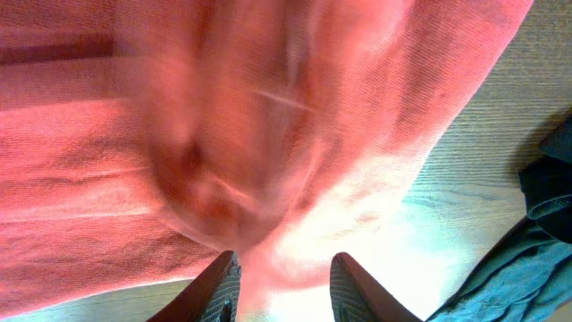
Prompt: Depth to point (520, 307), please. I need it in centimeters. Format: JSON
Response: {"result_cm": 36.7}

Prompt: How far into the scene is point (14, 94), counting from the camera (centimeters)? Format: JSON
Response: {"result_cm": 8.8}

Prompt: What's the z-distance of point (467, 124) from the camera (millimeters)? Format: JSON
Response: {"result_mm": 159}

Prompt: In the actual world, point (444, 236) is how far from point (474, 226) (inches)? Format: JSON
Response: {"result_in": 1.0}

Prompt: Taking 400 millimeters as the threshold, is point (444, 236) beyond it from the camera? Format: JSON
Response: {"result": false}

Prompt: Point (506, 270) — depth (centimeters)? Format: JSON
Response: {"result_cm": 29.4}

